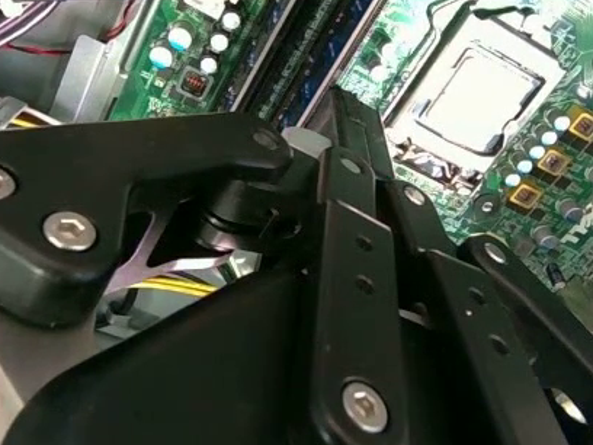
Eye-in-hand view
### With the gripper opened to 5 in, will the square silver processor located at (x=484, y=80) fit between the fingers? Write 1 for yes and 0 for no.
1

